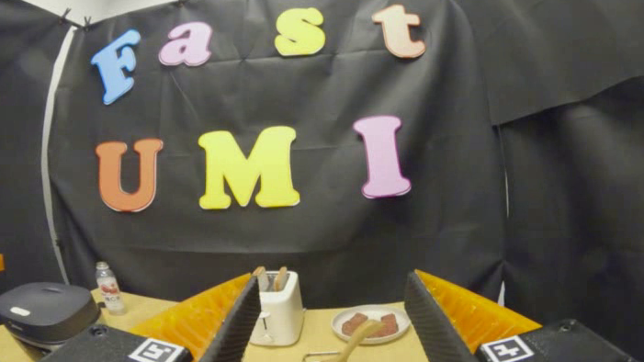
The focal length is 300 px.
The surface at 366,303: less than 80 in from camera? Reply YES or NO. YES
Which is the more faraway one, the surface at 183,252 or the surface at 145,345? the surface at 183,252
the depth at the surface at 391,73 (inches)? about 39.2 in
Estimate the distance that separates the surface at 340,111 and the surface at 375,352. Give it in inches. about 33.3 in
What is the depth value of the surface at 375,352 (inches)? about 21.6 in
